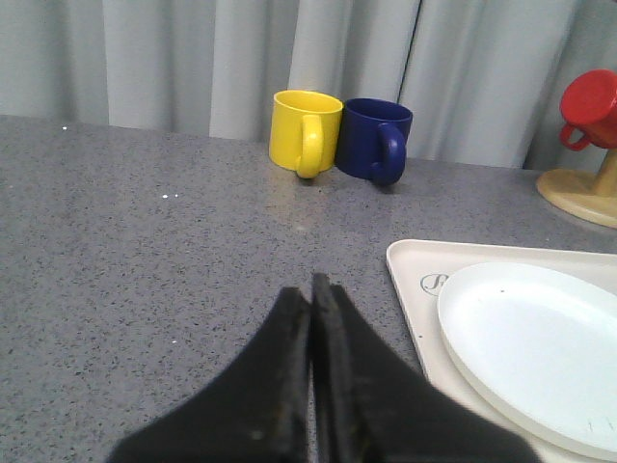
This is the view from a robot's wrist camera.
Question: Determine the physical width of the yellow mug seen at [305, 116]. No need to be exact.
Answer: 84 mm

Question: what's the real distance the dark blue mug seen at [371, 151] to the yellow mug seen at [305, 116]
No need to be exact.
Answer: 94 mm

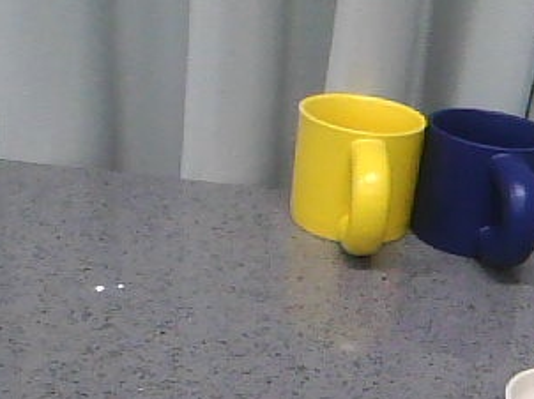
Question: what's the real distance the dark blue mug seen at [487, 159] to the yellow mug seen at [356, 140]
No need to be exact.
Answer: 86 mm

